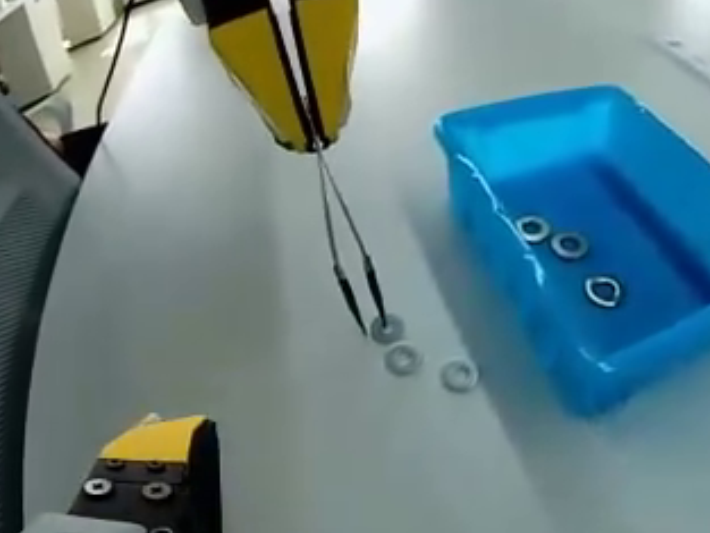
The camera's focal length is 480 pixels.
estimated depth of the loose washers @ <407, 361>:
21 cm.
estimated depth of the surface at <634, 518>:
14 cm.
estimated depth of the surface at <649, 364>:
13 cm.
estimated depth of the surface at <649, 293>:
20 cm.
estimated depth of the surface at <286, 345>:
23 cm.
estimated depth of the surface at <271, 114>:
14 cm.
the surface at <302, 196> z-depth:
30 cm.
the surface at <683, 386> distance from viewpoint:
17 cm.
